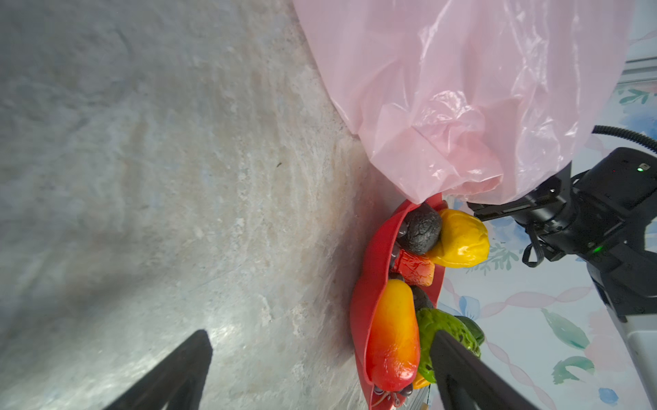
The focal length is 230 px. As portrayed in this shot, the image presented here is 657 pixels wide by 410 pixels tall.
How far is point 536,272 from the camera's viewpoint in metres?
0.55

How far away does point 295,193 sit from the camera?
16.7 centimetres

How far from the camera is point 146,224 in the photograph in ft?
0.33

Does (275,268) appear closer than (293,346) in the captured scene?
Yes

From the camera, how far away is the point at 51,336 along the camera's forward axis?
8.4 centimetres

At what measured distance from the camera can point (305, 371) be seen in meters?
0.21

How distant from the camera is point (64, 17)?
0.251 feet

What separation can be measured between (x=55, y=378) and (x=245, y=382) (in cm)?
9.8

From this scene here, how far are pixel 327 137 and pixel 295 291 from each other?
0.386 feet

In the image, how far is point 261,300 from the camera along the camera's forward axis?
0.517 ft

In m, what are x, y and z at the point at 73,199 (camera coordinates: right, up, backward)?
(-0.091, 0.004, -0.084)

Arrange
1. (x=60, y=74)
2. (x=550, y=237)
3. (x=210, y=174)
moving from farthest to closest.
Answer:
(x=550, y=237) → (x=210, y=174) → (x=60, y=74)

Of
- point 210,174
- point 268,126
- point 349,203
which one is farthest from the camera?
point 349,203

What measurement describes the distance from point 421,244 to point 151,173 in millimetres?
245

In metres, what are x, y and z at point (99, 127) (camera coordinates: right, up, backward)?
(-0.084, 0.030, -0.086)

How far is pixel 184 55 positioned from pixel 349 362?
0.30 meters

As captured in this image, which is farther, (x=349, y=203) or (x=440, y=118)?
(x=349, y=203)

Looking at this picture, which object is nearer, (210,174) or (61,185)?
(61,185)

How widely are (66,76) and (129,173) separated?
34 mm

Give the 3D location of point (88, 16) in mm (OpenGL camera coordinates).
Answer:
(-82, 64, -80)

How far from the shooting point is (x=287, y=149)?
0.15 m

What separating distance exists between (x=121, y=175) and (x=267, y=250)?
85 millimetres

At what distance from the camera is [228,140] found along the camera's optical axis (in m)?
0.12
